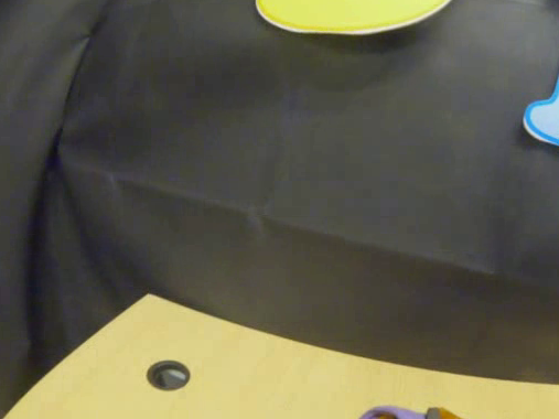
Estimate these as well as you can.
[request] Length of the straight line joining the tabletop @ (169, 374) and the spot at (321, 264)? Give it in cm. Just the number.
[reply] 26.8
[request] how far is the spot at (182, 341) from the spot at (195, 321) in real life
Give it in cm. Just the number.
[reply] 5.7
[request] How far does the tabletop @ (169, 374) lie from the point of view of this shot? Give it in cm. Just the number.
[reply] 40.5
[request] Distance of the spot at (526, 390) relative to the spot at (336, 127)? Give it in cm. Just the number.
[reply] 49.3
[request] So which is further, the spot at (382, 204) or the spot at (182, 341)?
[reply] spot at (182, 341)
